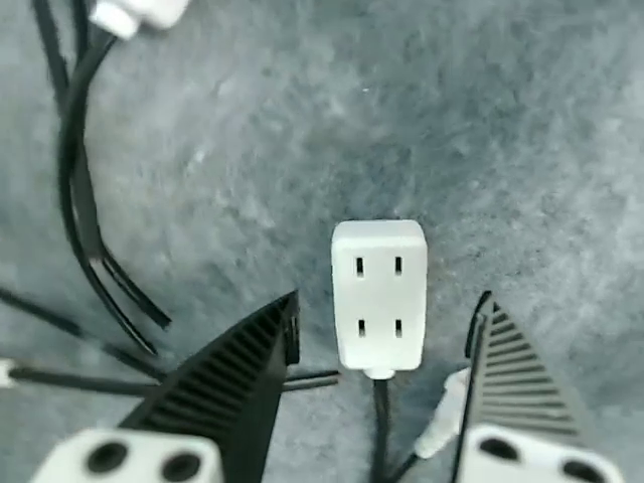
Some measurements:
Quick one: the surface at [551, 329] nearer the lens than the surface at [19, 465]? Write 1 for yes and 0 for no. 1
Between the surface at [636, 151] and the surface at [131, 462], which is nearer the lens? The surface at [131, 462].
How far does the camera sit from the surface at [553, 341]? 16.4 centimeters.
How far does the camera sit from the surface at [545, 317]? 16.2 centimeters.
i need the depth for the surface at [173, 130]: 15.1 centimeters.
